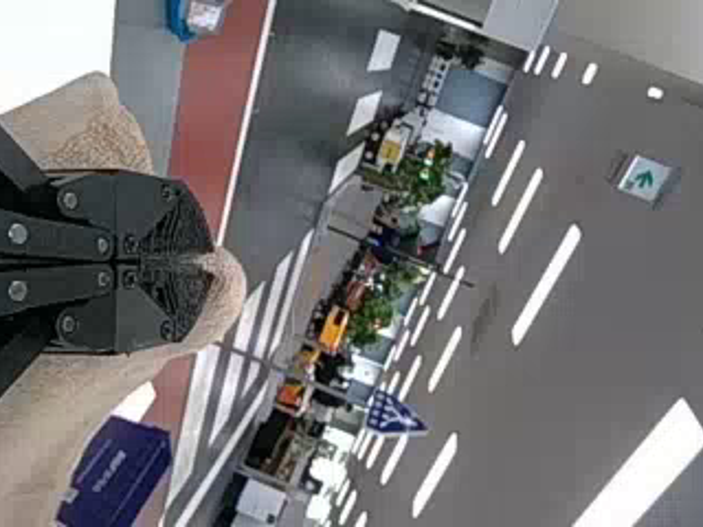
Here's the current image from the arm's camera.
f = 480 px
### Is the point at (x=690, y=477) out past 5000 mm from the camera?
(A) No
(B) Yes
(A)

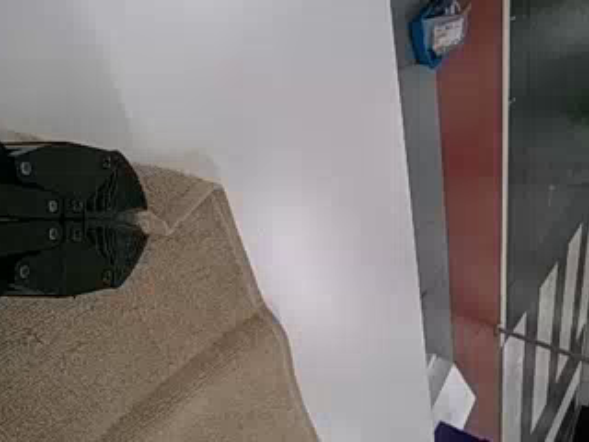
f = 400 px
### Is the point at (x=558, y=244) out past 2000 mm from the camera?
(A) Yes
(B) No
(A)

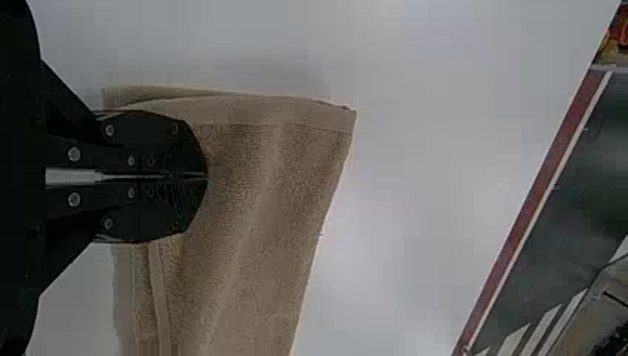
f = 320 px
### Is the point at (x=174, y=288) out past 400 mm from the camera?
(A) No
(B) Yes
(A)

